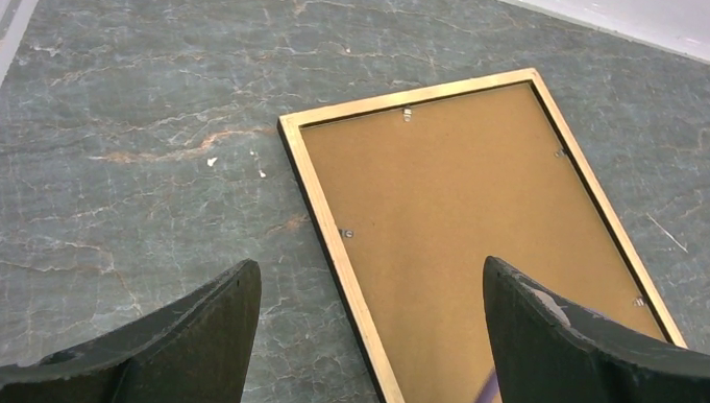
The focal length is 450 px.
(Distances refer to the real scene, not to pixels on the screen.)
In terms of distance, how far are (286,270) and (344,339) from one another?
0.080 m

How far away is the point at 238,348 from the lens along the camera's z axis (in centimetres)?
12.3

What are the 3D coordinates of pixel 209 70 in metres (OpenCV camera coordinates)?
(-0.147, -0.132, 0.466)

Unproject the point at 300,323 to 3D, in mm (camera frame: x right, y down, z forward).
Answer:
(-47, 106, 393)

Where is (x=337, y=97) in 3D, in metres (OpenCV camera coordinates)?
(-0.018, -0.112, 0.492)

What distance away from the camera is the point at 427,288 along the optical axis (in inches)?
17.06

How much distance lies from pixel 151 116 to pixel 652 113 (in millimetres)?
639

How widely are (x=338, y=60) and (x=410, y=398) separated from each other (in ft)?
1.180

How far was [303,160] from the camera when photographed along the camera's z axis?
440mm

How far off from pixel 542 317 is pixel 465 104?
0.468 meters

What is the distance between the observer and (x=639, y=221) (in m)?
0.536

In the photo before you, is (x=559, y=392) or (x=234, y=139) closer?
(x=559, y=392)

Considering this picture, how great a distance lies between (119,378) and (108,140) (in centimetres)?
40.0

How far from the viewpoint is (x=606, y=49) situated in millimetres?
642

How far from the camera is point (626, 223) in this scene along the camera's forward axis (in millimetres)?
528

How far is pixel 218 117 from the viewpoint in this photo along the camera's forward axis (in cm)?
44.8

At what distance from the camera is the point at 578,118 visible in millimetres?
575

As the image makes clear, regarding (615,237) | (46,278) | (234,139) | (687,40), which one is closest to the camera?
(46,278)

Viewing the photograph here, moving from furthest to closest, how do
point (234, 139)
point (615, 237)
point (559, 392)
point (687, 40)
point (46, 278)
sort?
point (687, 40)
point (615, 237)
point (234, 139)
point (46, 278)
point (559, 392)

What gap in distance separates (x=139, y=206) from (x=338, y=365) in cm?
22.1

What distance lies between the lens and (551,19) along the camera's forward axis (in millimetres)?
635

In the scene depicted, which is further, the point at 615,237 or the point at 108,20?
the point at 615,237

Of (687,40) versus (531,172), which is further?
(687,40)
